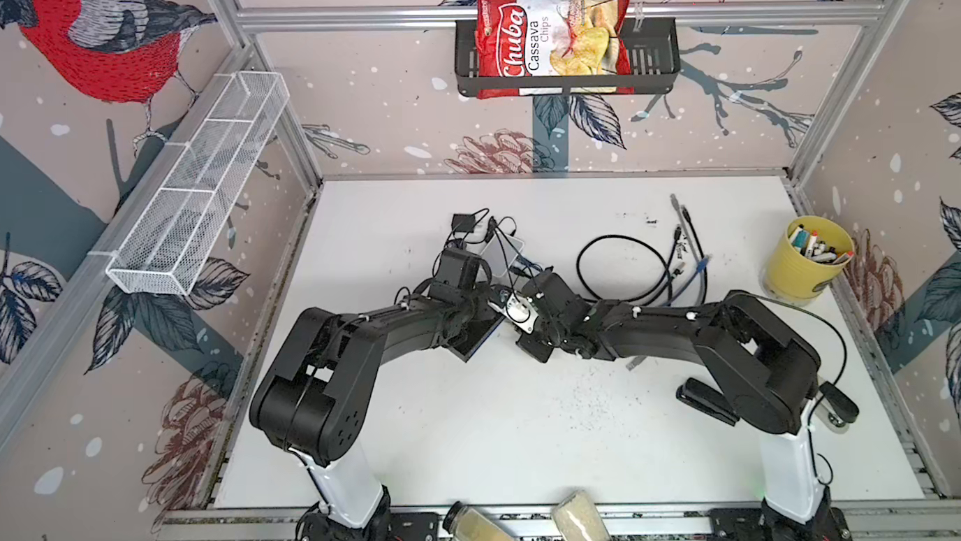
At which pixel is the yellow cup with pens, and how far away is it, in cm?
(811, 251), 94.0 cm
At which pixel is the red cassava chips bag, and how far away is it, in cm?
(528, 45), 91.3 cm
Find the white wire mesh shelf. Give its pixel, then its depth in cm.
(189, 205), 77.1 cm
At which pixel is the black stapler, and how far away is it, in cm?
(701, 396), 85.6 cm
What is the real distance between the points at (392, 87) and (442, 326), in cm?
62.4
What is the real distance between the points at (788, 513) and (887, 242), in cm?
61.9
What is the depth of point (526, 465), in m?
0.83
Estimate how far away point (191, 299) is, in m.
0.85
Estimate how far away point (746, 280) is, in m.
1.08
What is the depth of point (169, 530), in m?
0.77
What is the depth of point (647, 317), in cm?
63.4
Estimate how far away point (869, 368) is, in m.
0.94
